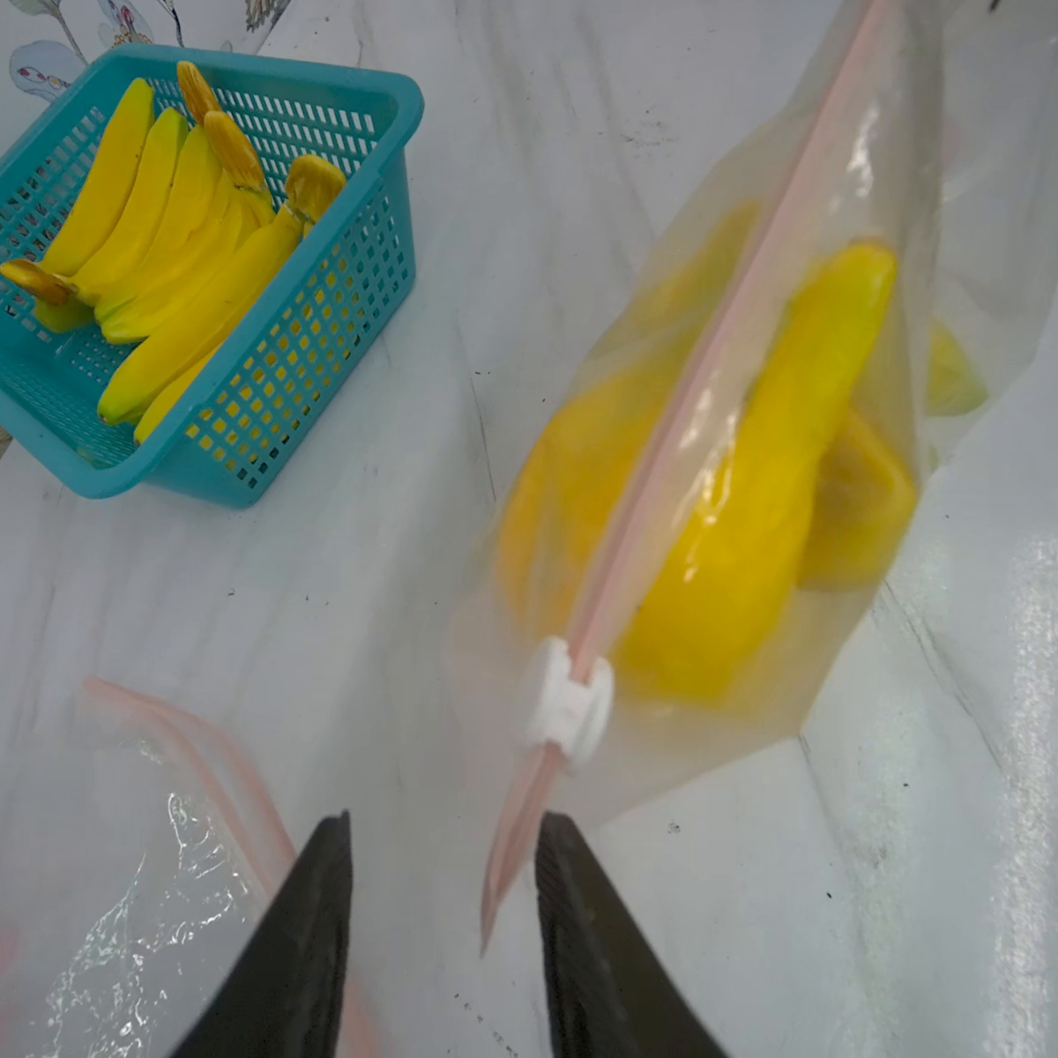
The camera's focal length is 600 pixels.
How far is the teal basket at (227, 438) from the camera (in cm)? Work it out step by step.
Physical size ≈ 26.0 cm
Edges: (25, 445), (355, 70)
Size in the image = √((355 − 25)² + (445 − 70)²) = 500 px
Distance from the camera = focal length × physical size / size in the image = 600 × 26.0 / 500 = 31.2 cm
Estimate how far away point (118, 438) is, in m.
0.374
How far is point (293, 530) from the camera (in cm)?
35.2
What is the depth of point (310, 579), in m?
0.335
